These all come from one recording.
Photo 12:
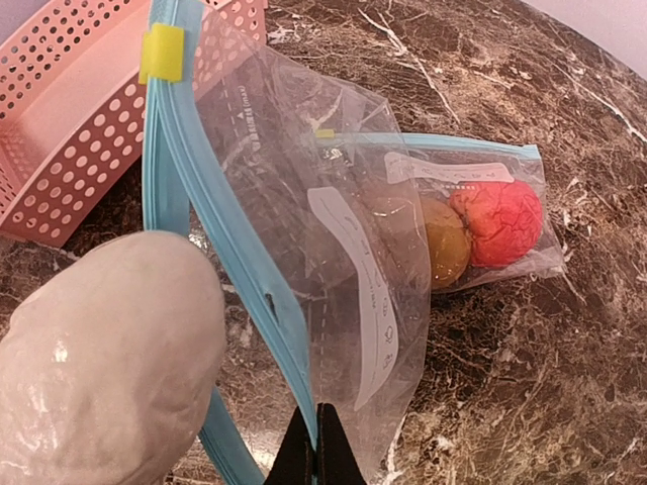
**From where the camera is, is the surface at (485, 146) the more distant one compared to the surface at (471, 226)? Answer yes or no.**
Yes

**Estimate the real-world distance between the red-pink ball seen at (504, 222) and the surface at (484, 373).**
11.4 cm

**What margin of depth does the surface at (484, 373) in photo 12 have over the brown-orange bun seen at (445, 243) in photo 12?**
3.4 cm

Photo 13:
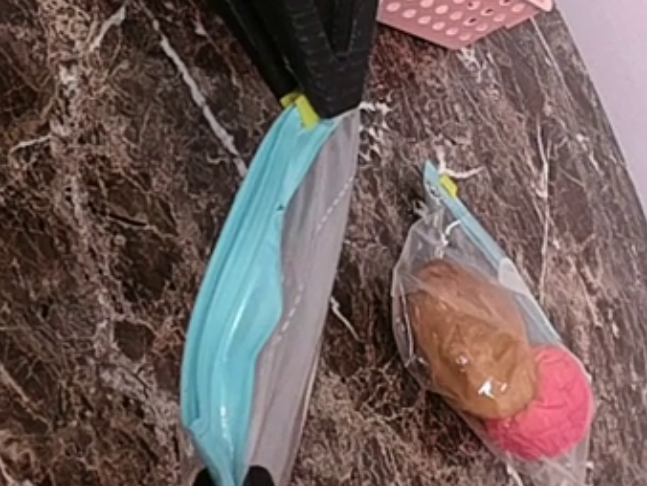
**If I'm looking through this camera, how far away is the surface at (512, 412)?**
31.4 cm

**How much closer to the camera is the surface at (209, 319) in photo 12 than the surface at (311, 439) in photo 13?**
22.9 cm

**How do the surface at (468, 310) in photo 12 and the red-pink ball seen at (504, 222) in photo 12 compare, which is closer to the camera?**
The red-pink ball seen at (504, 222) in photo 12

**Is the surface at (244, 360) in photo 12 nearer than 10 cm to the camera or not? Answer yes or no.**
No

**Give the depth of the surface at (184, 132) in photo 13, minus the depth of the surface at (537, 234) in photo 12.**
9.7 cm

